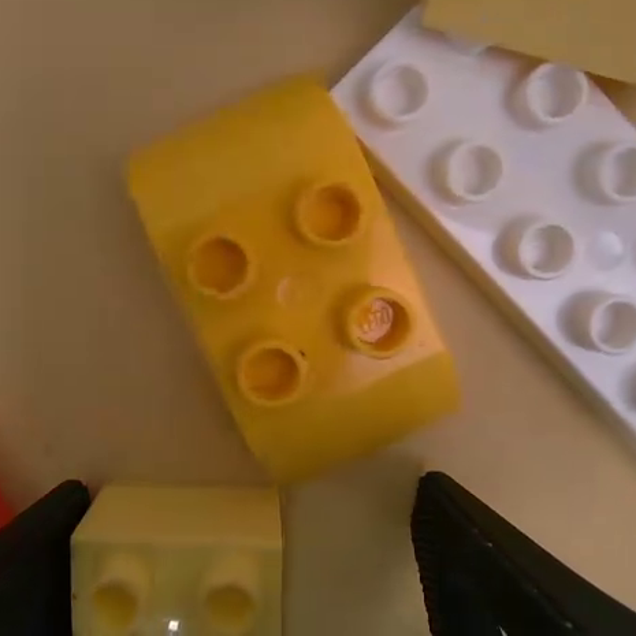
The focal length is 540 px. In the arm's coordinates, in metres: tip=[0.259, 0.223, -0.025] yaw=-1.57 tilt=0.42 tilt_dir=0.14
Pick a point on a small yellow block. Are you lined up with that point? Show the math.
Small yellow block: at (178, 546)
Going straight down, the gripper lands at: (253, 506)
Error right in the picture ≈ -0.011 m
Error up in the picture ≈ -0.001 m
Picture right, in the arm's axes = (cos(yaw), sin(yaw)) = (cos(-1.57), sin(-1.57)) = (0.001, -1.000)
Picture up, in the arm's axes = (-sin(yaw), cos(yaw)) = (1.000, 0.001)
Move = error right × picture right + error up × picture up = -0.011 × (0.001, -1.000) + (-0.001) × (1.000, 0.001) = (-0.001, 0.011) m
Target = tip + move = (0.259, 0.223) + (-0.001, 0.011) = (0.258, 0.234) m
Length of the move = √((-0.001)² + 0.011²) = 0.011 m
Lined up (within 0.02 m)? 0.011 < 0.02, so yes
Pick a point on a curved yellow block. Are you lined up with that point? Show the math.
Curved yellow block: at (287, 272)
Going straight down, the gripper lands at: (253, 506)
Error right in the picture ≈ 0.006 m
Error up in the picture ≈ 0.040 m
Picture right, in the arm's axes = (cos(yaw), sin(yaw)) = (cos(-1.57), sin(-1.57)) = (0.001, -1.000)
Picture up, in the arm's axes = (-sin(yaw), cos(yaw)) = (1.000, 0.001)
Move = error right × picture right + error up × picture up = 0.006 × (0.001, -1.000) + 0.040 × (1.000, 0.001) = (0.040, -0.006) m
Target = tip + move = (0.259, 0.223) + (0.040, -0.006) = (0.299, 0.217) m
Length of the move = √(0.040² + (-0.006)²) = 0.040 m
Lined up (within 0.02 m)? 0.040 ≥ 0.02, so no
